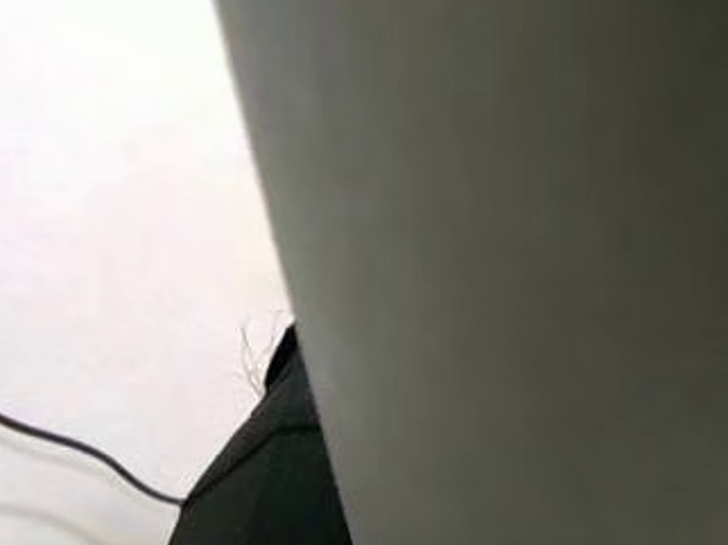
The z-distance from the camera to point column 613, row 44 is 5.1 centimetres.
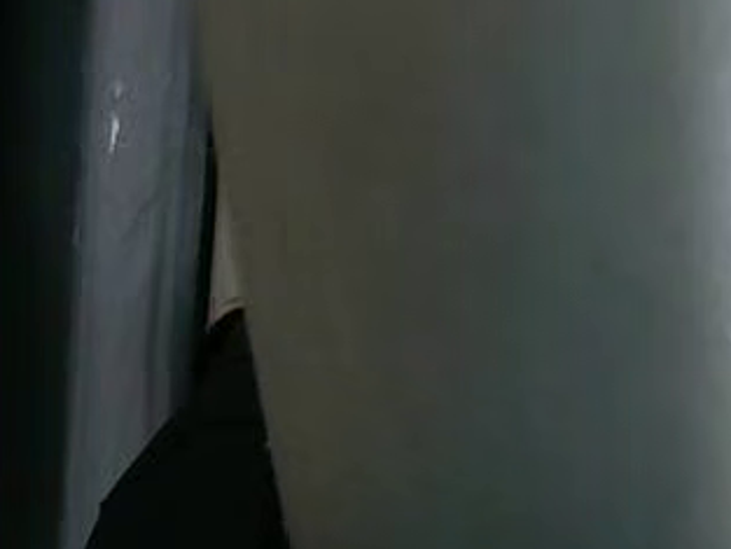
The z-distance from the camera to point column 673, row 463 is 5.7 centimetres.
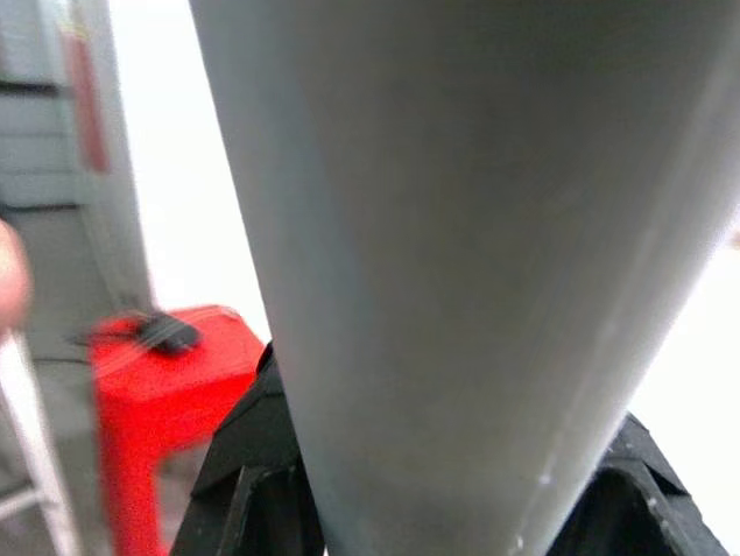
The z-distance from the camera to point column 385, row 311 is 6.7 centimetres.
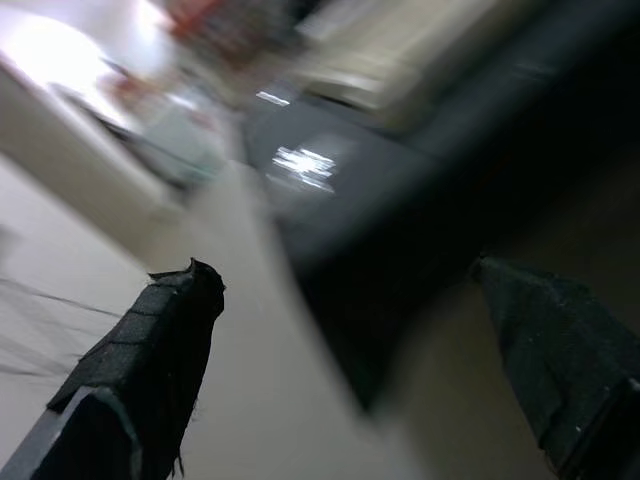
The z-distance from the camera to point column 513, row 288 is 8.8 centimetres.
